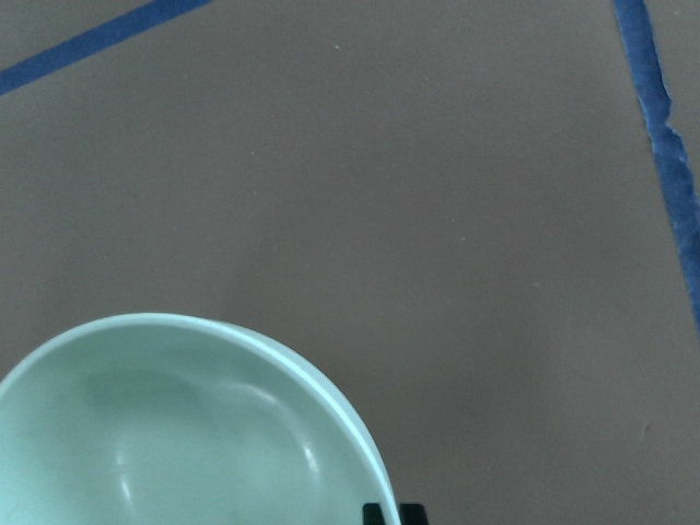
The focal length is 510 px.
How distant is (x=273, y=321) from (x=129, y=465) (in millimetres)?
77

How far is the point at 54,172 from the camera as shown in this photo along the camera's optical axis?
0.224 meters

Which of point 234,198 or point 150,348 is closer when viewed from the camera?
point 150,348

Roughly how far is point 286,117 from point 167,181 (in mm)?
58

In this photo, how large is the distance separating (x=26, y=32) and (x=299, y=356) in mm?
185

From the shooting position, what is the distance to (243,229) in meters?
0.206

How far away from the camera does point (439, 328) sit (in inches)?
7.56

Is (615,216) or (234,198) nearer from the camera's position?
(615,216)

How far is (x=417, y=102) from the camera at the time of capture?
0.186 m

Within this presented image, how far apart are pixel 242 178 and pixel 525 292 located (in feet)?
0.387

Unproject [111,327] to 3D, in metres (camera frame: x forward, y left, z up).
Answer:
(0.176, 0.084, -0.023)

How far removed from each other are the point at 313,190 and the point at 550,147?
0.088 m

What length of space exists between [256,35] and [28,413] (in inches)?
6.42

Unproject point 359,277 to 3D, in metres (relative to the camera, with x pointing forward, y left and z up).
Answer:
(0.197, -0.003, -0.006)

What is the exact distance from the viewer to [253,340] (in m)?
0.187

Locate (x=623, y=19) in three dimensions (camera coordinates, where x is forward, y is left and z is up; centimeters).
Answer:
(16.9, -9.1, 8.1)

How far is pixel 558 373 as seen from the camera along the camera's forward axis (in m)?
0.184

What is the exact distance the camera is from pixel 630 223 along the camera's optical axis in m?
0.174

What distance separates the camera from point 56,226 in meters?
0.226

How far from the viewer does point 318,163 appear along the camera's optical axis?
0.196 m
